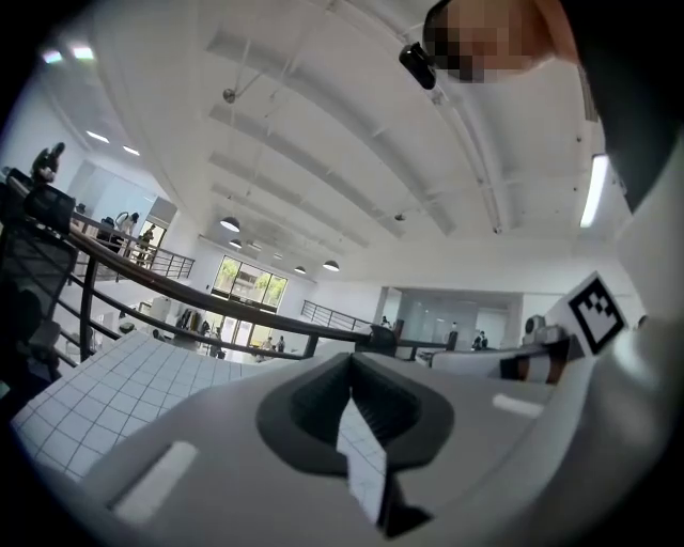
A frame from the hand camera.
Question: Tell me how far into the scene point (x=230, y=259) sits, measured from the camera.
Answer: Approximately 5.57 m

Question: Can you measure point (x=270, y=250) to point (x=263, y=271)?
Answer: Approximately 0.90 m

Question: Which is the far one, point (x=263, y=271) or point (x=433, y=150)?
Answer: Point (x=263, y=271)

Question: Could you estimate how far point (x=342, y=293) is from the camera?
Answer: Approximately 5.76 m

